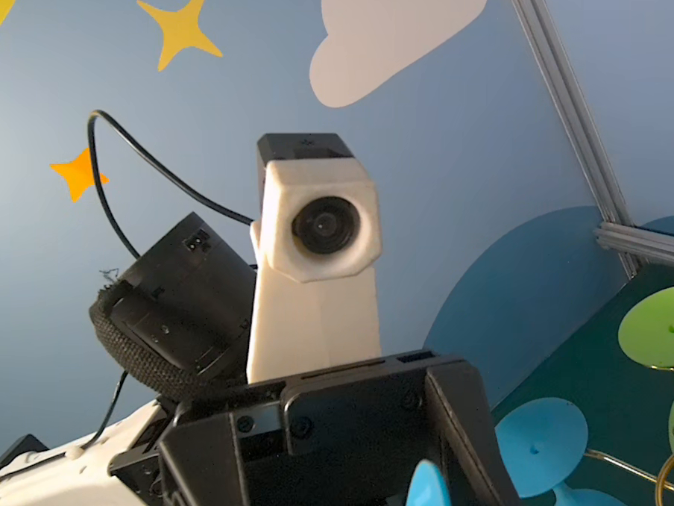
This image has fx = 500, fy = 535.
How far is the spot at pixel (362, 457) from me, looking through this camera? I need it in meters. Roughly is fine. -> 0.18 meters
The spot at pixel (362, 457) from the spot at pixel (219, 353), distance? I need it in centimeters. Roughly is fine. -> 10 centimeters
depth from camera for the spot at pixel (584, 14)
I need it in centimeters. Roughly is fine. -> 67 centimeters
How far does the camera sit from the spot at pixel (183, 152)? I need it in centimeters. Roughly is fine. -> 73 centimeters
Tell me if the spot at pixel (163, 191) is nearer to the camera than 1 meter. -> Yep
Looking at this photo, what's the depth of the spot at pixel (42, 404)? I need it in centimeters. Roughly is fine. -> 75 centimeters
